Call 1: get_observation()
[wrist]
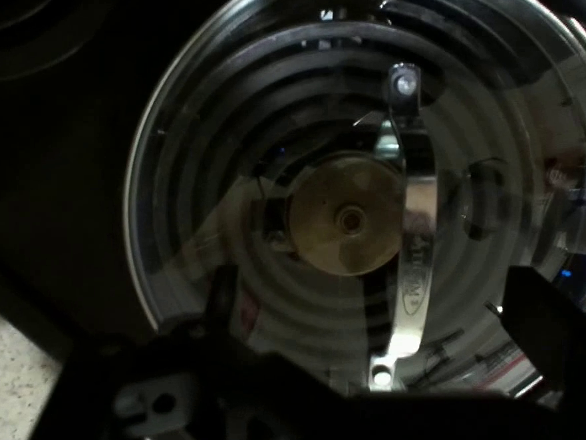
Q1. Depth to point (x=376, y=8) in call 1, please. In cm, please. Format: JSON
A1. {"value_cm": 22.1}

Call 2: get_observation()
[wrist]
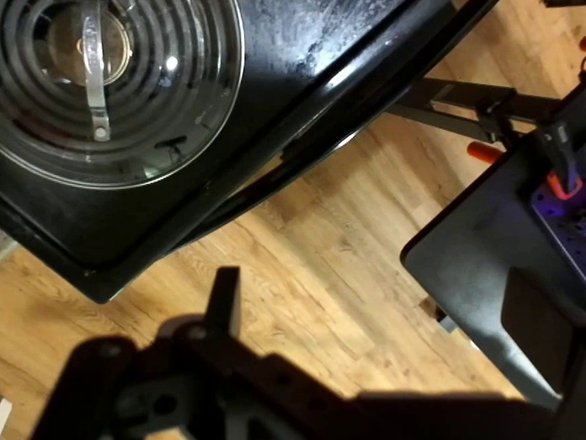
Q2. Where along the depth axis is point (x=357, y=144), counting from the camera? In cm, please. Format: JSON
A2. {"value_cm": 144.7}

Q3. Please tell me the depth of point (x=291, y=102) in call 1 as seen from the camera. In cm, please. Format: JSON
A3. {"value_cm": 22.9}

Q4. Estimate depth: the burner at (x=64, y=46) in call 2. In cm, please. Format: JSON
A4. {"value_cm": 39.3}

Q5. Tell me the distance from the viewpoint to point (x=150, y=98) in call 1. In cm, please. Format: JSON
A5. {"value_cm": 22.6}

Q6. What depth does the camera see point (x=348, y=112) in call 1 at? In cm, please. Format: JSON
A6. {"value_cm": 23.1}

